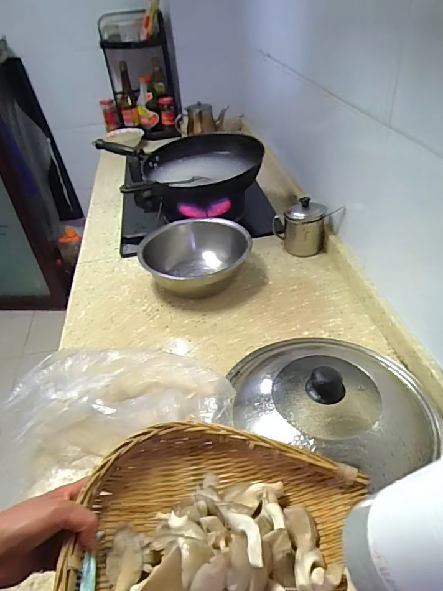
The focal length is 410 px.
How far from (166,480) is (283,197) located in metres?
1.02

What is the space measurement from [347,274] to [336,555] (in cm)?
58.7

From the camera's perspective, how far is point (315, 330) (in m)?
0.78

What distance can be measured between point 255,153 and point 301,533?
93.5 cm

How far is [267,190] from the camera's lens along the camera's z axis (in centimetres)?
129.4

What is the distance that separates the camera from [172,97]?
164.8cm

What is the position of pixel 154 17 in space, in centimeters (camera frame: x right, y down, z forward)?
(-22.8, -94.9, 138.7)

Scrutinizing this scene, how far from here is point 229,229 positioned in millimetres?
964

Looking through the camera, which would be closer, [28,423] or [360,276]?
[28,423]

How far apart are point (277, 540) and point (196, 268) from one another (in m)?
0.67

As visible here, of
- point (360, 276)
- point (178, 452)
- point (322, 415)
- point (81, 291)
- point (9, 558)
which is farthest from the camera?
point (81, 291)

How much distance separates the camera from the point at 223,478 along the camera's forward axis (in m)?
0.47

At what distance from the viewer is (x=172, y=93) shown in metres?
1.64

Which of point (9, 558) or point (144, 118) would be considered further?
point (144, 118)

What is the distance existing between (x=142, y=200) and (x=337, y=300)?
2.092 feet

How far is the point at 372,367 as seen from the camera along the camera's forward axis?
63.2 cm

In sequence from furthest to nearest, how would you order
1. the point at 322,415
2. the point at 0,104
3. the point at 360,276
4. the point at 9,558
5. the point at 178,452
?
the point at 0,104 → the point at 360,276 → the point at 322,415 → the point at 178,452 → the point at 9,558

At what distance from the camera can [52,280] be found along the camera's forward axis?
2.05 meters

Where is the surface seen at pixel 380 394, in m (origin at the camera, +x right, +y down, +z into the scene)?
(0.228, 0.142, 0.583)

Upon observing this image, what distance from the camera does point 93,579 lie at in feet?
1.30

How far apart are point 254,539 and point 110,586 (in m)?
0.16

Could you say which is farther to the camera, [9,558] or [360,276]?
[360,276]

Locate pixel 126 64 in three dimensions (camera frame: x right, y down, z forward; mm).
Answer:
(-373, -908, 1595)
